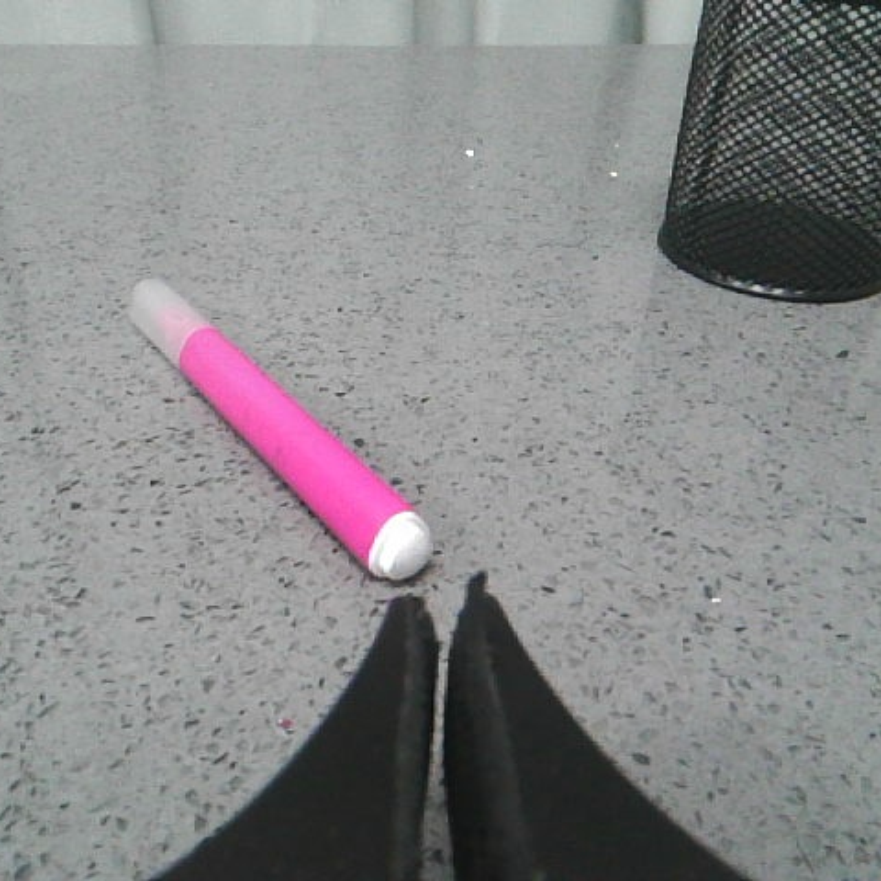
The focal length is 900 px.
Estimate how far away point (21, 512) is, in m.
0.202
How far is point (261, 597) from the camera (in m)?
0.183
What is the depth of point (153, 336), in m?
0.260
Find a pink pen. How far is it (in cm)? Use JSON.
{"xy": [364, 512], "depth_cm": 18.4}
